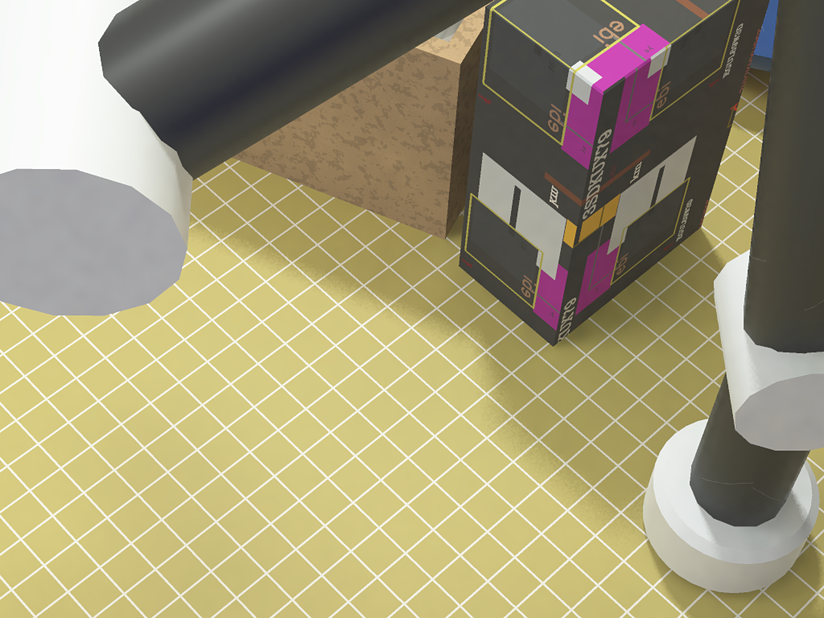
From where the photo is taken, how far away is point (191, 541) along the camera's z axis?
659 millimetres

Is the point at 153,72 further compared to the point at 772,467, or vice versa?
the point at 772,467

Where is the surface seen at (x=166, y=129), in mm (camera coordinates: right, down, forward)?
(-52, -38, 333)

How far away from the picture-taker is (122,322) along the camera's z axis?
0.721 meters

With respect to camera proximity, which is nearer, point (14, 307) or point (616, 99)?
point (616, 99)

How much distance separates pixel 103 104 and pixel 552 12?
1.025ft

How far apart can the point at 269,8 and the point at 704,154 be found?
407mm

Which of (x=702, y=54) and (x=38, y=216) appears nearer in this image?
(x=38, y=216)

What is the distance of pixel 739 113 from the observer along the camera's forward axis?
0.810m

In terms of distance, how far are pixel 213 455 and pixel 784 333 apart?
269 millimetres

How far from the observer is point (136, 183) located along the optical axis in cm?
32.1

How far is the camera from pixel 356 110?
710 millimetres

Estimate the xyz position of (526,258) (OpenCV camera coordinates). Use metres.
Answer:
(0.050, -0.022, 0.694)

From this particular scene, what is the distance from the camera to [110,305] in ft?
1.157

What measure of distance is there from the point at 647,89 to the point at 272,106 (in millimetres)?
302

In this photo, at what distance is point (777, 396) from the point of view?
1.758 ft

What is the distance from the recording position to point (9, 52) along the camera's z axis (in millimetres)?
336
